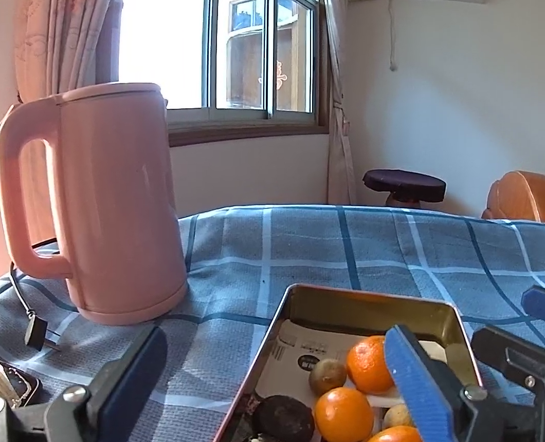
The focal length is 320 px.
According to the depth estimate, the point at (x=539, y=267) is three hundred sixty-six millimetres from the camera.
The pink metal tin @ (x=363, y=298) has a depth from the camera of two hundred fifty-three millimetres.
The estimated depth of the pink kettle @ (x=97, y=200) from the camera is two hundred forty-nine millimetres.
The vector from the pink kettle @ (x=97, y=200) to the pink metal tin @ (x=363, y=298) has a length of two hundred forty-eight millimetres.
